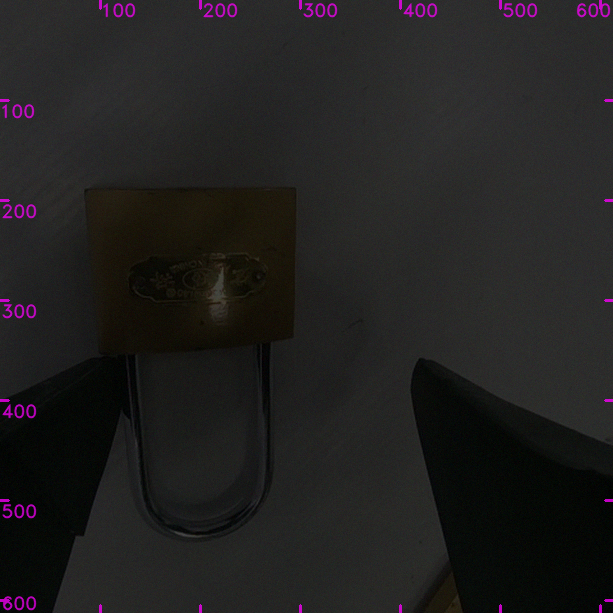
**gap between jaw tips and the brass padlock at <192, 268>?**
roughly 3.7 cm

